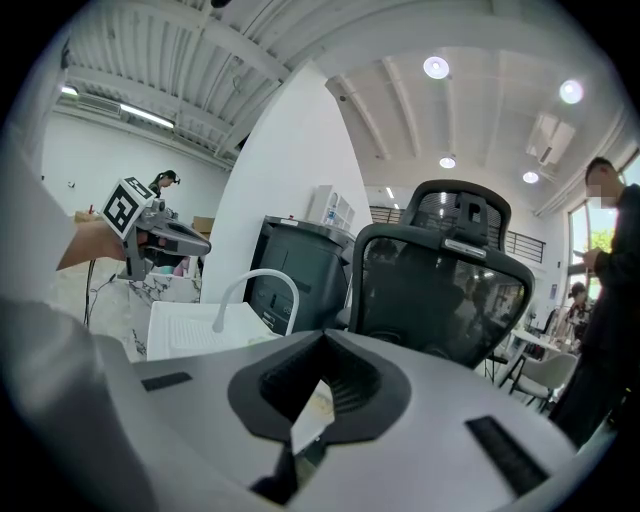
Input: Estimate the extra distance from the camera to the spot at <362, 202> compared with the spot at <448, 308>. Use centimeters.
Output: 322.9
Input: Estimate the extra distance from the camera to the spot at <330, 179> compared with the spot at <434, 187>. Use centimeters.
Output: 206.5
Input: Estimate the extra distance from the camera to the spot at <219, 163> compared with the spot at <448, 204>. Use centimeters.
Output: 258.2
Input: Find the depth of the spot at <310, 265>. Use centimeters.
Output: 76.4
